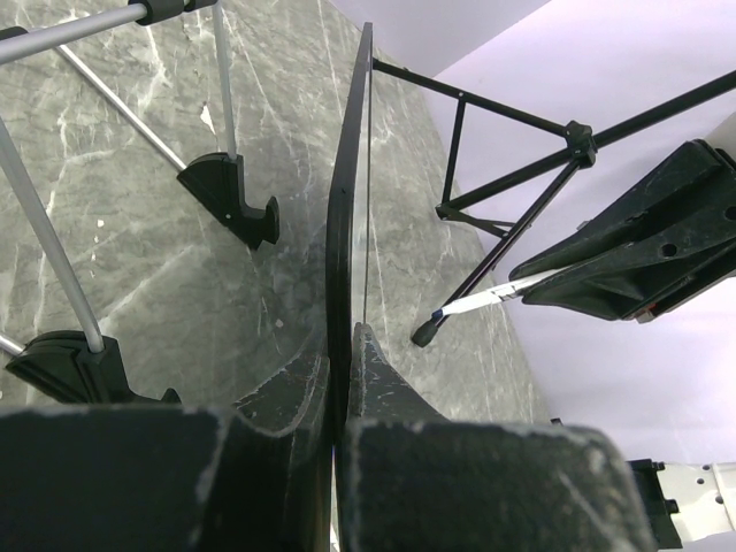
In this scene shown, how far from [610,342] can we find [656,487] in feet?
1.103

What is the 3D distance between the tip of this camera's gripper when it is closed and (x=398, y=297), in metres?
0.330

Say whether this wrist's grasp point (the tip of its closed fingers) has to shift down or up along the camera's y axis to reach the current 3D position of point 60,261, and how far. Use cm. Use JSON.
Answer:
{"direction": "up", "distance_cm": 2.3}

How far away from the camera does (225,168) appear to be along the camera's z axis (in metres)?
0.279

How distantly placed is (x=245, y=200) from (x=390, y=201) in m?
0.254

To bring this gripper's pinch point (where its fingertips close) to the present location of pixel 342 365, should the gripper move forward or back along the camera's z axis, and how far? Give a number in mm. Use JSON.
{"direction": "back", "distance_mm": 45}

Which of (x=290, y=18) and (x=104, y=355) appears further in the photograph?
(x=290, y=18)

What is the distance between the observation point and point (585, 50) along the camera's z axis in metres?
0.772

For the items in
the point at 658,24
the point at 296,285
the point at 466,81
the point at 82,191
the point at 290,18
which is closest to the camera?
the point at 82,191

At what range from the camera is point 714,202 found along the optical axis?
9.17 inches

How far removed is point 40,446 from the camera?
3.3 centimetres

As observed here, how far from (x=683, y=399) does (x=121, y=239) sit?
83.3 centimetres

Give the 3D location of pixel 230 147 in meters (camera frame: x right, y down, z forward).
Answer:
(-0.083, -0.080, 0.274)

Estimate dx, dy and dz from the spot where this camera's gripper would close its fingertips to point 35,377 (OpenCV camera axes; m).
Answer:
(-0.124, 0.021, 0.025)

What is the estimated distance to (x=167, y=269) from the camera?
10.03 inches

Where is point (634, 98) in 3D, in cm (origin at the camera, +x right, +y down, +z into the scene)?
(44.4, -30.0, 73.9)

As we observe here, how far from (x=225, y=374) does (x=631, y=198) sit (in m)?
0.256

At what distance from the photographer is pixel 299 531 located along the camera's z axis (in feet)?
0.219

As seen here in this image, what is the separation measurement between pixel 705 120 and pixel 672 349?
36.4 centimetres

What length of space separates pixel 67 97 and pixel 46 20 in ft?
0.161

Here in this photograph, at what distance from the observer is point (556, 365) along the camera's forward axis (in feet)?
2.673

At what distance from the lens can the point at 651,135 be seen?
730 mm

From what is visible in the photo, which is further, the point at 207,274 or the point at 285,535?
the point at 207,274

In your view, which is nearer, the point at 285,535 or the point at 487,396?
the point at 285,535

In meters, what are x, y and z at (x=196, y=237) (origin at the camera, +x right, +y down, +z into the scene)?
(-0.107, -0.026, 0.281)

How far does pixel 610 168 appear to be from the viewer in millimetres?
762

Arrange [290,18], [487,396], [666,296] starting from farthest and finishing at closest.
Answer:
[487,396] > [290,18] > [666,296]
